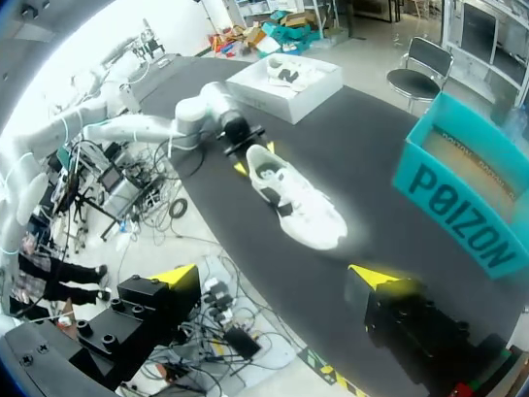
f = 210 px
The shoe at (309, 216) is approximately 3 inches in width.
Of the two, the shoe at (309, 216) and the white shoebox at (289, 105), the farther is the white shoebox.
